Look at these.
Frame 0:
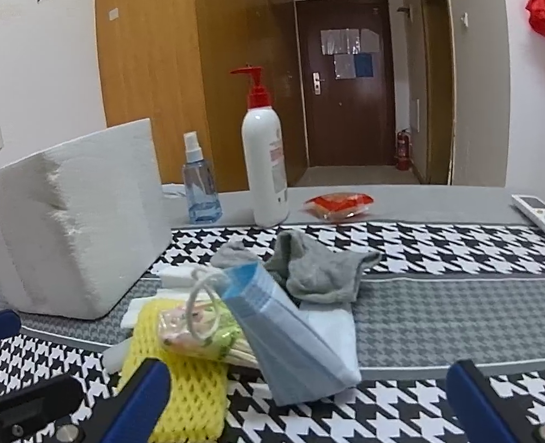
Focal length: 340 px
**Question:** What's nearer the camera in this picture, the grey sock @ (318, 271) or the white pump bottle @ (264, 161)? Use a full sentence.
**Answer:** Between the grey sock @ (318, 271) and the white pump bottle @ (264, 161), the one closer to the camera is the grey sock.

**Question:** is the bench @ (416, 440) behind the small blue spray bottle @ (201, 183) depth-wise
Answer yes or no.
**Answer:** no

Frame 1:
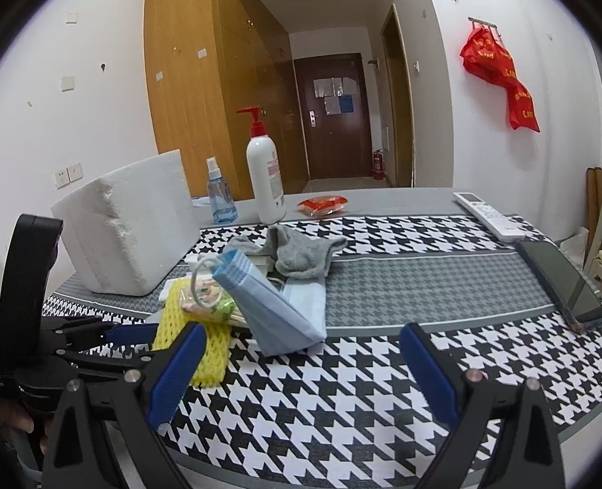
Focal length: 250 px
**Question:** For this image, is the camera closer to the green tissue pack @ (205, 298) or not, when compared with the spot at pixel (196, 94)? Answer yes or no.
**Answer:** yes

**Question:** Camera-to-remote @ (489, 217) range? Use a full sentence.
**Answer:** From the lens, the remote @ (489, 217) is about 27.7 cm away.

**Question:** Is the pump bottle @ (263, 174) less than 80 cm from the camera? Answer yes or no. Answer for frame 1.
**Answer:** yes

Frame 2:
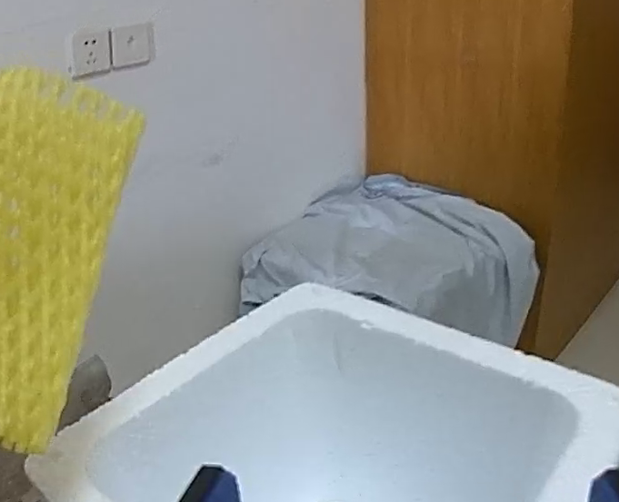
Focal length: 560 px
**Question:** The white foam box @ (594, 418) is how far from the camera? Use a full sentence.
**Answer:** The camera sees the white foam box @ (594, 418) at a depth of 17.2 cm.

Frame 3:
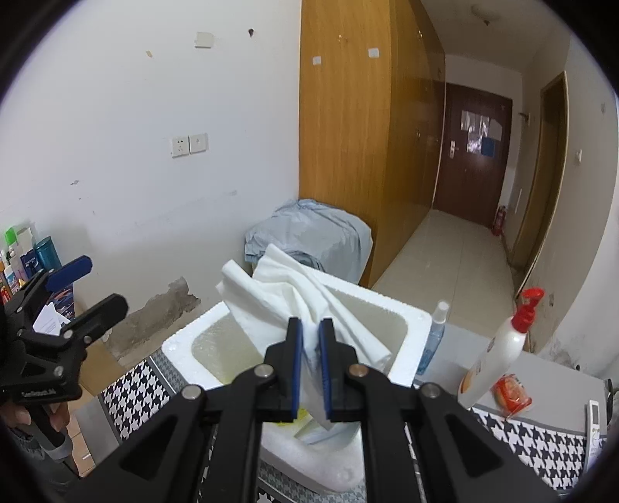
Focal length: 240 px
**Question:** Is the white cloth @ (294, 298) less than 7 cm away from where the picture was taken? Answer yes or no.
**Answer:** no

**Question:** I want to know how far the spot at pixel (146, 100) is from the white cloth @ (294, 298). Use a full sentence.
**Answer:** The spot at pixel (146, 100) and the white cloth @ (294, 298) sit about 97.2 cm from each other.

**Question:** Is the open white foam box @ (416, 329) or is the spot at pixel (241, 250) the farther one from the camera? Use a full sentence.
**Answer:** Of the open white foam box @ (416, 329) and the spot at pixel (241, 250), the more distant from the viewpoint is the spot at pixel (241, 250).

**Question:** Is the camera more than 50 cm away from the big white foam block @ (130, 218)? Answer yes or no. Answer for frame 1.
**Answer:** no

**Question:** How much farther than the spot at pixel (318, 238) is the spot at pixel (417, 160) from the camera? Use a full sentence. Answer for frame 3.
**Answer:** The additional distance from the camera to the spot at pixel (417, 160), beyond the spot at pixel (318, 238), is 52.0 cm.

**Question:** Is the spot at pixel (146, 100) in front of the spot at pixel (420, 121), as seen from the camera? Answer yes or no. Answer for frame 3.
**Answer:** yes

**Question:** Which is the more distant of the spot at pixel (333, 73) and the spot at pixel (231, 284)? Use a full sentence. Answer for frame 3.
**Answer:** Of the spot at pixel (333, 73) and the spot at pixel (231, 284), the more remote from the camera is the spot at pixel (333, 73).

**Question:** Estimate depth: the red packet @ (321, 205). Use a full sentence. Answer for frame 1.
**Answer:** The estimated depth of the red packet @ (321, 205) from the camera is 37.7 cm.

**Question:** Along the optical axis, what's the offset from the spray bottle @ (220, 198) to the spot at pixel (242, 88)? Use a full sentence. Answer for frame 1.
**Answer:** Relative to the spray bottle @ (220, 198), the spot at pixel (242, 88) is further back by 99.3 cm.

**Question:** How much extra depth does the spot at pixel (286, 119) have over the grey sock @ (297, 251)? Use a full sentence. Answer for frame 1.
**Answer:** The difference in camera distance, the spot at pixel (286, 119) minus the grey sock @ (297, 251), is 233.1 cm.

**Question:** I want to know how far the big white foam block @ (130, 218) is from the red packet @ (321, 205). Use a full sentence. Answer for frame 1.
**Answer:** The big white foam block @ (130, 218) and the red packet @ (321, 205) sit about 27.2 cm from each other.

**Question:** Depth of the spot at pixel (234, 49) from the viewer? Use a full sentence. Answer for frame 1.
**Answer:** The distance between the lens and the spot at pixel (234, 49) is 122.1 cm.

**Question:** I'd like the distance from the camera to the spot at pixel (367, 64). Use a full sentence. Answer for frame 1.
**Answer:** Relative to the camera, the spot at pixel (367, 64) sits at a depth of 272.6 cm.

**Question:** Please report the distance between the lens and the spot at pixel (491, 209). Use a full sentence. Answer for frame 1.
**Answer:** The spot at pixel (491, 209) lies at roughly 29.5 cm from the camera.

